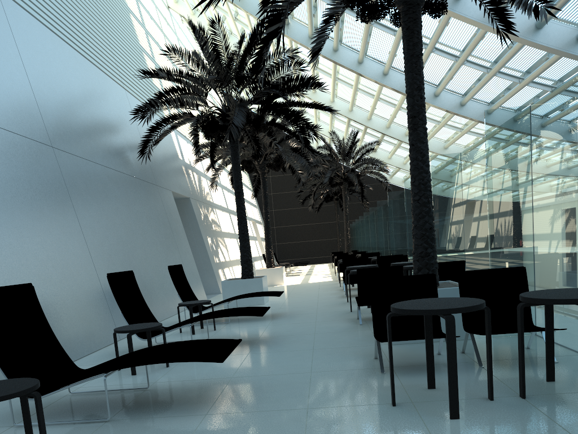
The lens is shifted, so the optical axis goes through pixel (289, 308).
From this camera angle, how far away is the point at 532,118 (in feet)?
18.2

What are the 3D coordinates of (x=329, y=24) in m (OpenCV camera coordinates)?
(0.63, -4.43, 7.67)

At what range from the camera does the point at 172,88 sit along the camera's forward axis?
11719mm

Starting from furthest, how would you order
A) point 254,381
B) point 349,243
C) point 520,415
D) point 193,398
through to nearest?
point 349,243 > point 254,381 > point 193,398 > point 520,415

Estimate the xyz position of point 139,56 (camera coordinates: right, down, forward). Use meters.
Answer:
(-4.59, -7.75, 15.12)

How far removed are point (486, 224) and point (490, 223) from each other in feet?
5.66

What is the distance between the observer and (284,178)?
36110 mm

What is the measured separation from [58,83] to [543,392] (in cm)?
919

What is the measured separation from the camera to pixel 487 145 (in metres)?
5.66

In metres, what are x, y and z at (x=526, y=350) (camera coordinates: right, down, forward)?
(2.50, 0.44, 5.18)

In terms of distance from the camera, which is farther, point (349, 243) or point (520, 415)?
point (349, 243)

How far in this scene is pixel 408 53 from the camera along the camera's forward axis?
6.11m

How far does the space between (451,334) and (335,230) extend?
110 feet

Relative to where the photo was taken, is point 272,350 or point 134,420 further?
point 272,350

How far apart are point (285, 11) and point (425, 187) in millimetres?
2598

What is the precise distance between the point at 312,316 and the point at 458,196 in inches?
130

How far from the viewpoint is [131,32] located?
15.0 m

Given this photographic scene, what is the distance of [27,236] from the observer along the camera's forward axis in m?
6.49

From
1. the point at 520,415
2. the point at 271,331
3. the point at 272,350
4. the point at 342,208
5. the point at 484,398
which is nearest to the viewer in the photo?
the point at 520,415

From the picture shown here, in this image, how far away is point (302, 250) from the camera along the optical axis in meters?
36.7

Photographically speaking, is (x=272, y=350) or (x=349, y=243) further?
(x=349, y=243)

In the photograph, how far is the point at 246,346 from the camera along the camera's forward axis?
6760 mm

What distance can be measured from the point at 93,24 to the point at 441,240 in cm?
974
